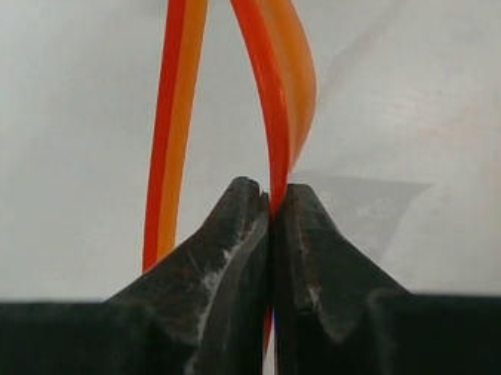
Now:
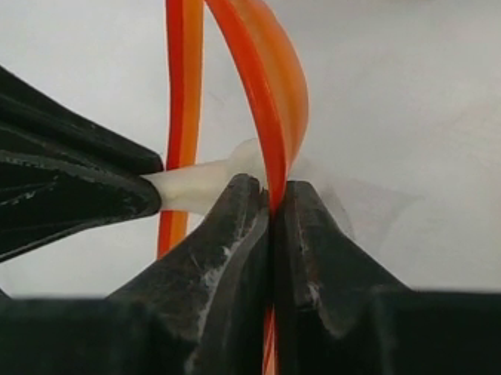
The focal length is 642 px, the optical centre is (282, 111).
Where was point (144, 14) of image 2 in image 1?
[54, 5]
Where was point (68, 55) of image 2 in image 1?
out of view
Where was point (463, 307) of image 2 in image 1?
on the gripper
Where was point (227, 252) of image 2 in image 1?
on the gripper
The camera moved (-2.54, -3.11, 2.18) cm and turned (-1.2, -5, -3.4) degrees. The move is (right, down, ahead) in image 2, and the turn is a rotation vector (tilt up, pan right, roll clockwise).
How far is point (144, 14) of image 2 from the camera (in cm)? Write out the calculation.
In image 1: (54, 5)
Lens distortion: small
With the camera's turn undone = (54, 5) rotated by (1.2, 5, 3.4) degrees = (121, -17)
Shift in y = -17 - 14 = -31 px
Pixels from centre = -17 - 111 = -128 px
Depth = (focal length · move down - pixels from centre · move ahead) / shift = (642 · (-3.11) - (-128) · 2.18) / (-31) = (-1996.62 - (-279.04)) / (-31) = -1717.58 / (-31) = 55.4 cm
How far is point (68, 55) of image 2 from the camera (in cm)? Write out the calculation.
In image 1: out of view, so can't triangulate
Estimated depth ≈ 60.6 cm
